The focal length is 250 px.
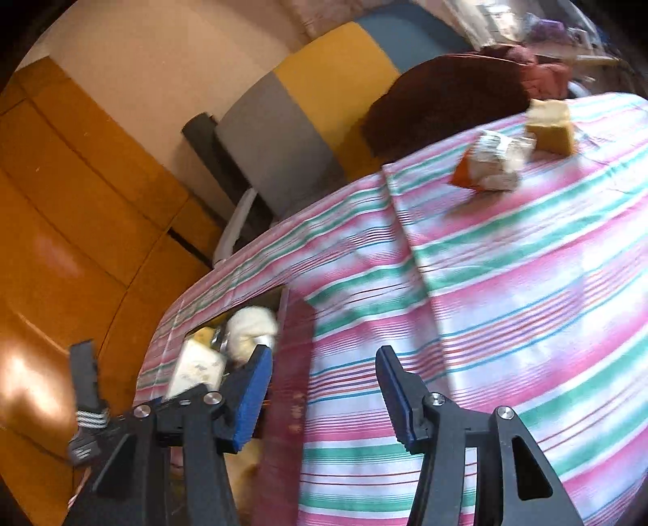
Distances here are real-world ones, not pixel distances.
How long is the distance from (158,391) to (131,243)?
0.762 m

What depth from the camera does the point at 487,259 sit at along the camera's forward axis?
0.191m

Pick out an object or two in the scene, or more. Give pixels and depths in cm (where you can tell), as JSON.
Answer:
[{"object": "dark brown cushion", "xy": [441, 100], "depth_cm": 44.5}, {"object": "yellow-white block", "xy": [551, 126]}, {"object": "crumpled orange-silver packet", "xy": [491, 162], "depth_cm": 18.3}, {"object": "storage box", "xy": [289, 364], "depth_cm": 21.7}, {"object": "striped tablecloth", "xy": [506, 283], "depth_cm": 16.7}]

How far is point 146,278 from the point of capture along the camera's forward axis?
0.906 metres

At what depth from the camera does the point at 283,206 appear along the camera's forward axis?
3.392 ft

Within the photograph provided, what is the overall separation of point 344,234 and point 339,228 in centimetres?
2.4

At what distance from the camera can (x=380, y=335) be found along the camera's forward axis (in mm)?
218

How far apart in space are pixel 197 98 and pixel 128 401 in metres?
1.393

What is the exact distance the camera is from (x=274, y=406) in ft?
0.595

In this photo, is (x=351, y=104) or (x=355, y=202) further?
(x=351, y=104)

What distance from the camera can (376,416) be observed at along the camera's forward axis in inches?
6.86

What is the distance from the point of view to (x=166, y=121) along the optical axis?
0.946m

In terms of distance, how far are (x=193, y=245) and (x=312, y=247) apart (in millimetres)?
1066

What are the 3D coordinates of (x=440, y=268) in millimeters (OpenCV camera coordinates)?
(110, -13, 216)

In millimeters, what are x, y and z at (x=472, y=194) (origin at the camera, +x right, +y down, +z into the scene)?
(177, -104, 242)

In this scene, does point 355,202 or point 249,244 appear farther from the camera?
point 249,244

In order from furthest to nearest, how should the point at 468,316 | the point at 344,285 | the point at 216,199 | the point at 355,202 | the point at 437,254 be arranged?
1. the point at 216,199
2. the point at 355,202
3. the point at 344,285
4. the point at 437,254
5. the point at 468,316

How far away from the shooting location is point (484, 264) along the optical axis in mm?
190
